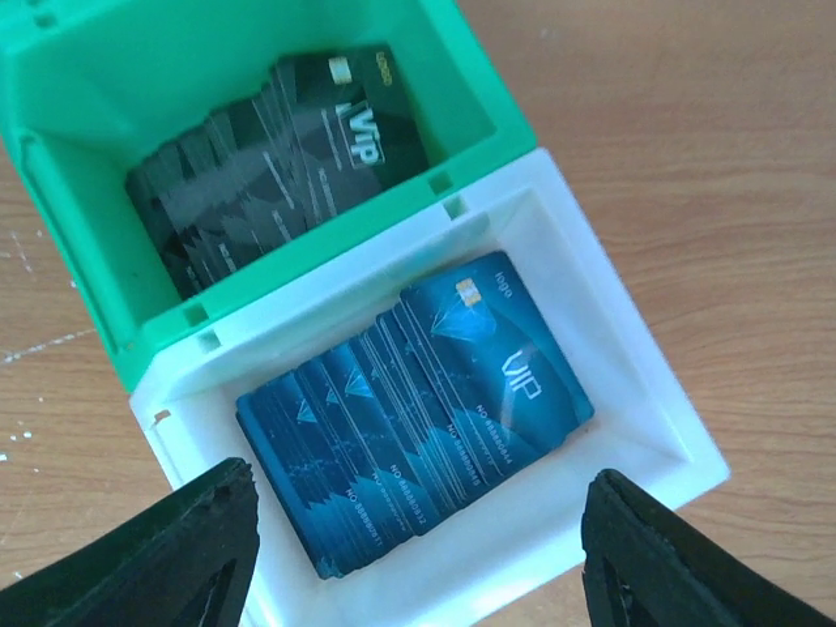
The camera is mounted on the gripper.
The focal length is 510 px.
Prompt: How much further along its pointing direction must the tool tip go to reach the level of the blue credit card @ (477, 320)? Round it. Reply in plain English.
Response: The axial distance from the jaws to the blue credit card @ (477, 320) is 12 centimeters.

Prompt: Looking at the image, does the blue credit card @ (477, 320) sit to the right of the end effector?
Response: yes

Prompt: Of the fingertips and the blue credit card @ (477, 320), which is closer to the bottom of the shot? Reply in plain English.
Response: The fingertips are nearer the bottom of the shot than the blue credit card @ (477, 320).

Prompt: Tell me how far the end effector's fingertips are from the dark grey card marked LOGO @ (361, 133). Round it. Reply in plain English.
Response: Measured at the fingertips, my distance to the dark grey card marked LOGO @ (361, 133) is 18 centimeters.

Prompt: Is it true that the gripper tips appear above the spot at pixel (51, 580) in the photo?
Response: Yes.

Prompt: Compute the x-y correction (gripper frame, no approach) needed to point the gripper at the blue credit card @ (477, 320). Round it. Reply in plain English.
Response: The sideways and vertical offset from the gripper's axis to the blue credit card @ (477, 320) is 2 centimeters to the right and 3 centimeters down.

